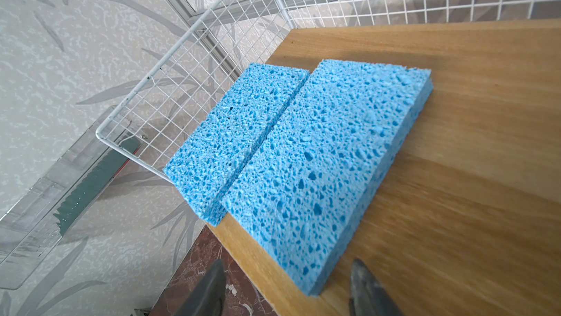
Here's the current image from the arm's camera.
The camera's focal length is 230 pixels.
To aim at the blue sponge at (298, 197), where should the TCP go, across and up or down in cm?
right: 0.9 / up: 0.8
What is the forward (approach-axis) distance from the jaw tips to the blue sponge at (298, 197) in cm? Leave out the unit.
3.2
